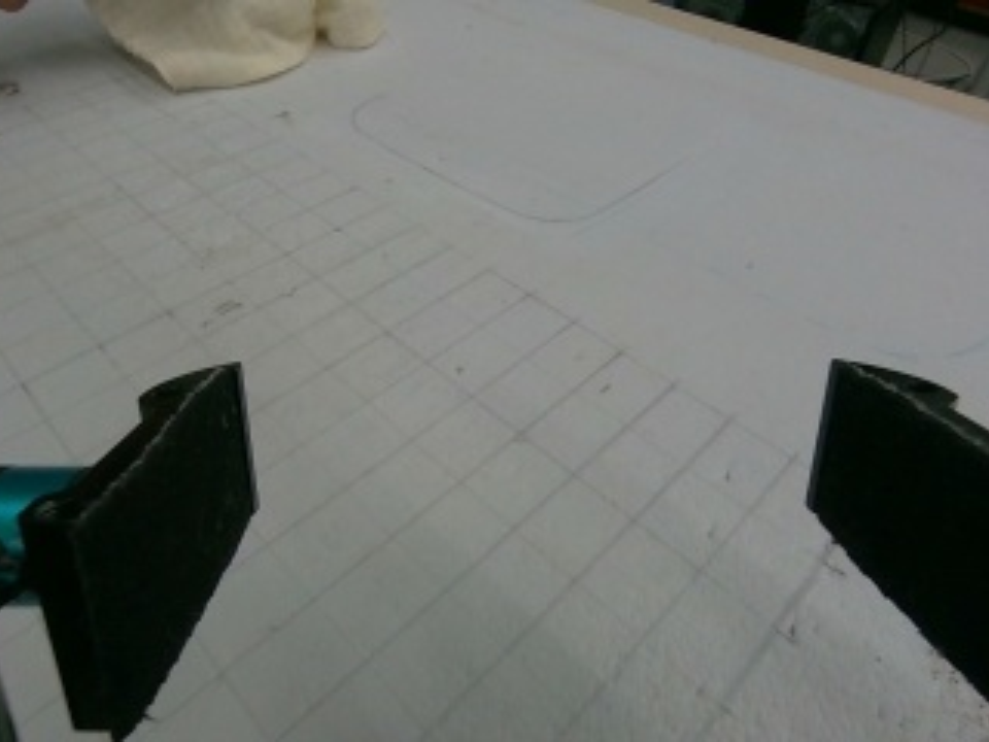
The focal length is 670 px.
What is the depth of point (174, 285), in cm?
23.4
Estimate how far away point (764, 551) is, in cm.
16.4
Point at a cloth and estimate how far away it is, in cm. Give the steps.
Location: (224, 38)
Opposite edges: (118, 46), (372, 46)
Apparent span = 372 - 118 = 254 px
Actual span: about 13.4 cm
Distance from the camera = focal length * actual span / apparent span = 670 * 13.4 / 254 = 35.3 cm
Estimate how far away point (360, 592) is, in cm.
15.6
